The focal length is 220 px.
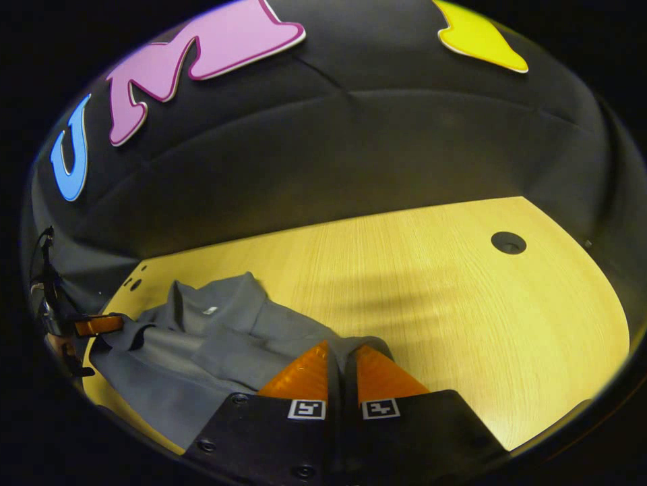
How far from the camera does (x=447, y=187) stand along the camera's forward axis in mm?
290

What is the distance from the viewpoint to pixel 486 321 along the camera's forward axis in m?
0.141

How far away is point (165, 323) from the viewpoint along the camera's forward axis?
259 millimetres

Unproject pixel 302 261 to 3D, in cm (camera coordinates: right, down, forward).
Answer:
(-3.0, 2.9, 30.3)

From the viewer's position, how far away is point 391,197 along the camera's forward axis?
1.041 ft

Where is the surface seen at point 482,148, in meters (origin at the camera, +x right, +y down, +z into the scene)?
(0.229, -0.160, 0.225)

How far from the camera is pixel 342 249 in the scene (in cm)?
29.8

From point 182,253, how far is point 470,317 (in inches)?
22.39

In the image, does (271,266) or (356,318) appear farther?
(271,266)

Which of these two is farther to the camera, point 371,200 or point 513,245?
point 371,200

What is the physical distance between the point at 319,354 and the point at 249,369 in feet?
0.317

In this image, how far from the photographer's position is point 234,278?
0.291 meters

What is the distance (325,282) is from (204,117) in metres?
0.294

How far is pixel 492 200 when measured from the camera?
0.290 m

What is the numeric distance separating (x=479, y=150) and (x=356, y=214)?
23.5 cm

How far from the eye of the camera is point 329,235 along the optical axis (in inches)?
13.24

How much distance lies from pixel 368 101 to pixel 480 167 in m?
0.203

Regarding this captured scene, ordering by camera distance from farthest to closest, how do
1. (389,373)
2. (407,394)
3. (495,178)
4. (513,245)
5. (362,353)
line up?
(495,178), (513,245), (362,353), (389,373), (407,394)

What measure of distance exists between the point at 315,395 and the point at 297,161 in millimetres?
285

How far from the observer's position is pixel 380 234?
0.301m

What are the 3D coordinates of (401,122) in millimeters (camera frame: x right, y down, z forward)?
(94, -171, 218)

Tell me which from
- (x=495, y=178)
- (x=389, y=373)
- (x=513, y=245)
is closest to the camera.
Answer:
(x=389, y=373)
